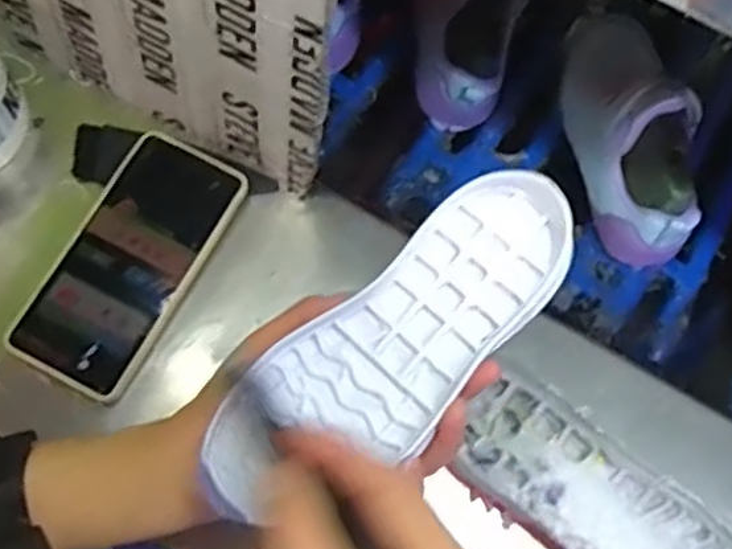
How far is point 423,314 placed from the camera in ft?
1.304

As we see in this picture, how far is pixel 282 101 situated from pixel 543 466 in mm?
265

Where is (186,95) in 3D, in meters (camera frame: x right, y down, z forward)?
(-0.116, -0.116, 0.538)

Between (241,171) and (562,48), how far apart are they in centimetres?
26.3

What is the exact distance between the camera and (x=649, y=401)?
0.534 m

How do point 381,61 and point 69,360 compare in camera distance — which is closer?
point 69,360

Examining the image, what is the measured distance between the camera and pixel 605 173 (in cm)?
56.6

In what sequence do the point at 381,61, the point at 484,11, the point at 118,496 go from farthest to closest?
the point at 381,61, the point at 484,11, the point at 118,496

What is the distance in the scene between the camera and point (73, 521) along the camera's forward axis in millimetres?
390

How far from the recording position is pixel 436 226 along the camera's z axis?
1.328 ft

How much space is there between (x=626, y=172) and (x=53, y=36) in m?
0.402

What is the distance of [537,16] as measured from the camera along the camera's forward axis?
0.659 meters

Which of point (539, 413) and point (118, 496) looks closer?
point (118, 496)

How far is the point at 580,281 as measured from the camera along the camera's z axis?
59.2cm

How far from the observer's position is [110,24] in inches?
20.65

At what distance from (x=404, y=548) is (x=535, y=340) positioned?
0.886 feet

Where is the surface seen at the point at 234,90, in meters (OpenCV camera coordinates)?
(-0.081, -0.113, 0.505)

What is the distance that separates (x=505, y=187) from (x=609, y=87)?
9.37 inches

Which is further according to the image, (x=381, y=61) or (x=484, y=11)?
(x=381, y=61)

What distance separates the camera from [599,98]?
601 mm

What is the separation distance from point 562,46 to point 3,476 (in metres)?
0.476

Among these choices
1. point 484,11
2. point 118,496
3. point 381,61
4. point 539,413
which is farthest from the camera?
point 381,61

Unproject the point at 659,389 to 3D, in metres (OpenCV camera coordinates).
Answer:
(0.191, 0.075, 0.536)
